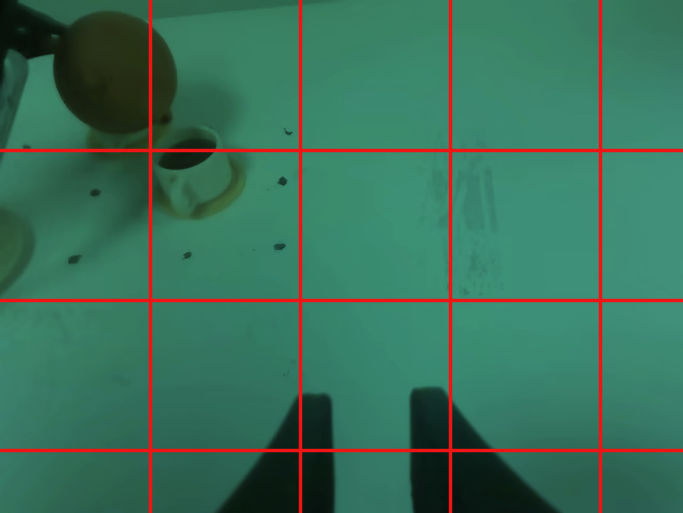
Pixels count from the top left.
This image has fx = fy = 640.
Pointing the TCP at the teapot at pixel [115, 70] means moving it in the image up.
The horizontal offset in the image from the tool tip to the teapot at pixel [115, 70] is 15.3 cm left.
